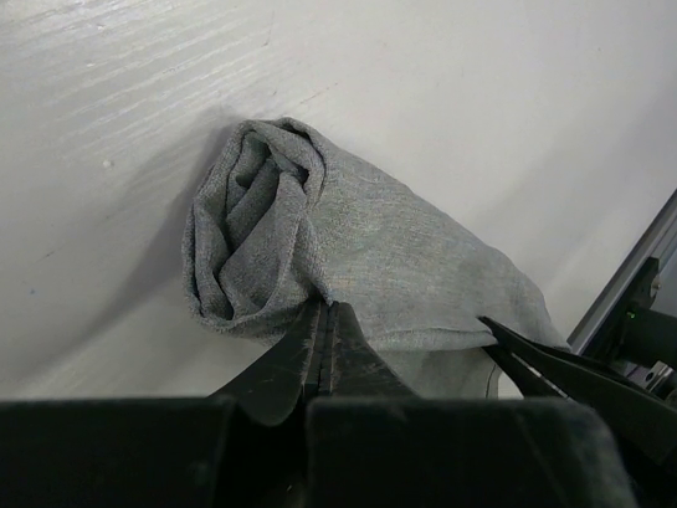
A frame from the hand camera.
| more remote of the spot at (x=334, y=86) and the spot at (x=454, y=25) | The spot at (x=454, y=25) |
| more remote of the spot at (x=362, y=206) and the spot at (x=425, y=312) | The spot at (x=425, y=312) |
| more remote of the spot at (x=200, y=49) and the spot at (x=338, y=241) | The spot at (x=338, y=241) |
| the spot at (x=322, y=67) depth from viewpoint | 18.6cm |
